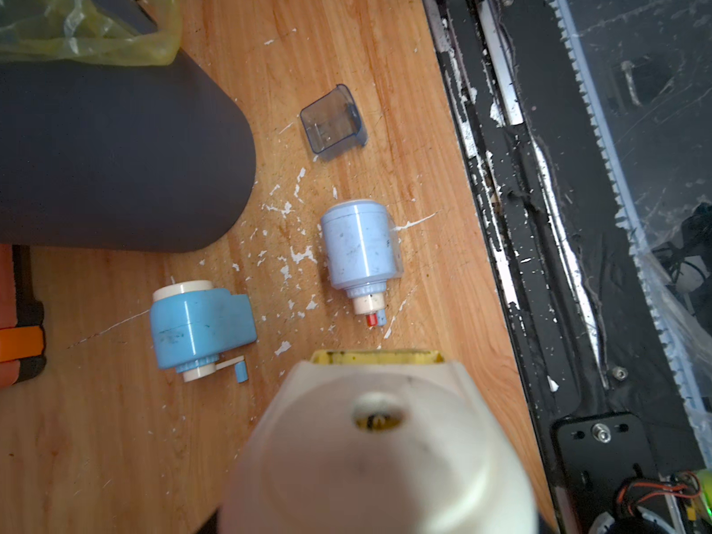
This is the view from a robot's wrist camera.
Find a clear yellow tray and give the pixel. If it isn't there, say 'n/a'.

n/a

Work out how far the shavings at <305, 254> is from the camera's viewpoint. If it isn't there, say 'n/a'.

0.330m.

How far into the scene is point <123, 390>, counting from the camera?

0.380m.

